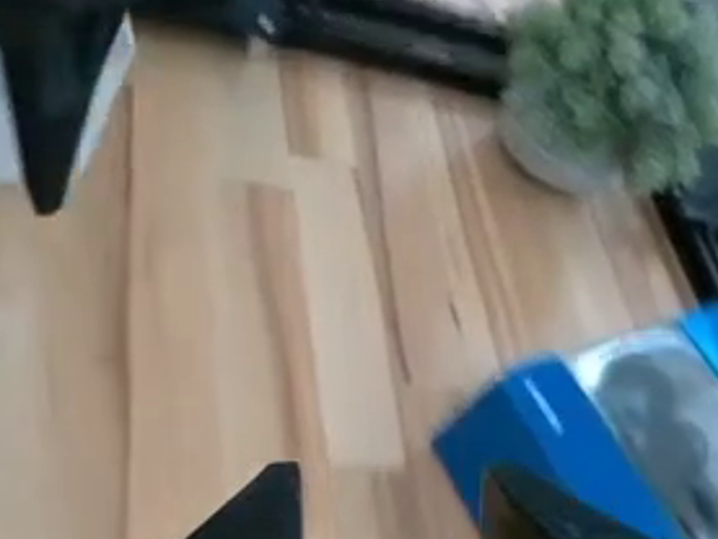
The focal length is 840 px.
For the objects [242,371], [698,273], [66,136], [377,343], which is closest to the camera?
[66,136]

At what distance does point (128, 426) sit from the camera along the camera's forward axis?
362 millimetres

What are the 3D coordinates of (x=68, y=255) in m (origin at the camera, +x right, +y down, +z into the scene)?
(-0.142, -0.007, 0.405)

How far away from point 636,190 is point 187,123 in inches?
11.14

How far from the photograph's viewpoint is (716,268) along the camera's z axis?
599 millimetres

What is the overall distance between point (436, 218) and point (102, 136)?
20.6cm

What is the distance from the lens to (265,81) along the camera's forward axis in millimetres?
548

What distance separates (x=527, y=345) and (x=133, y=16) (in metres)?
0.314

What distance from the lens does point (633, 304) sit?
0.558 m

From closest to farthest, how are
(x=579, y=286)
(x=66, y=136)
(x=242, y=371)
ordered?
(x=66, y=136)
(x=242, y=371)
(x=579, y=286)

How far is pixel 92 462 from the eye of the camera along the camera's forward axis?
34.4 centimetres

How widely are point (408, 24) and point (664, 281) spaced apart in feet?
0.856

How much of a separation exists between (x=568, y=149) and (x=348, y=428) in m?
0.244

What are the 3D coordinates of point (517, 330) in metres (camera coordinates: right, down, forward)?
(0.093, 0.037, 0.500)

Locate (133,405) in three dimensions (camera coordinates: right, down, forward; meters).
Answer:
(-0.102, 0.061, 0.368)

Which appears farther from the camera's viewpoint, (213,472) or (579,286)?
(579,286)

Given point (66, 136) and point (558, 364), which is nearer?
point (66, 136)

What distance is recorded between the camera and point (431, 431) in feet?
1.401

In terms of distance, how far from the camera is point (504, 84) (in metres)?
0.633

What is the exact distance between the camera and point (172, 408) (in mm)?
376

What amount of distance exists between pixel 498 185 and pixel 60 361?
0.327 meters

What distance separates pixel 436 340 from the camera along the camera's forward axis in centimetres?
46.8

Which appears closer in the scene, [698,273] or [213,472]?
[213,472]
